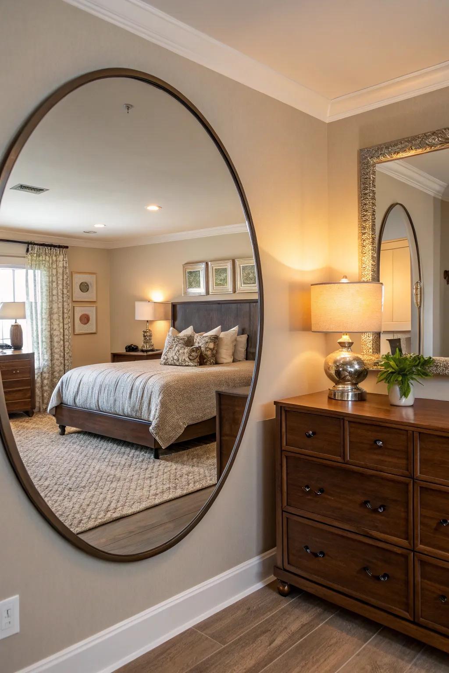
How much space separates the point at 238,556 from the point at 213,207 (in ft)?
5.47

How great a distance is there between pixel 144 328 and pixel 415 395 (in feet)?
4.80

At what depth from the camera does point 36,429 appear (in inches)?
69.4

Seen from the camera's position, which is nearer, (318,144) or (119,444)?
(119,444)

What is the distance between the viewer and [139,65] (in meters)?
2.07

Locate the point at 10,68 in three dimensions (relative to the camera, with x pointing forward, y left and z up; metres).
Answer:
(1.70, 0.69, 0.87)

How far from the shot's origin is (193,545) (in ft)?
7.68

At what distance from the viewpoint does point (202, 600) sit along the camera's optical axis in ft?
7.76

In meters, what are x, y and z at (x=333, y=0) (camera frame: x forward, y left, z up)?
(2.01, -0.41, 1.29)

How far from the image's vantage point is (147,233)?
83.7 inches

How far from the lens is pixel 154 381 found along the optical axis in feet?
6.78

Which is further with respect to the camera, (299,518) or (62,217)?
(299,518)

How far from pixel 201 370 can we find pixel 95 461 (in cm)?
58

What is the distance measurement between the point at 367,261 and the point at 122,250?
1396 millimetres

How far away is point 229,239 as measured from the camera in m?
2.42

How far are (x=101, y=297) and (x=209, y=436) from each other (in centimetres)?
79

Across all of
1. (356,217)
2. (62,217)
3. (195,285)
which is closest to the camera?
(62,217)

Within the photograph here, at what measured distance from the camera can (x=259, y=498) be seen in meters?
2.69

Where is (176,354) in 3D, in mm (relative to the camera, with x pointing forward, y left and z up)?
(2156, 198, -73)

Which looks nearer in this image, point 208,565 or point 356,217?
point 208,565

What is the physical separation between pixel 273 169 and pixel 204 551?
6.17 feet

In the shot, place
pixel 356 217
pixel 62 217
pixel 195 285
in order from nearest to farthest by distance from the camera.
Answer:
pixel 62 217, pixel 195 285, pixel 356 217

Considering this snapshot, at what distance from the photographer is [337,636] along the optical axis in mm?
2240
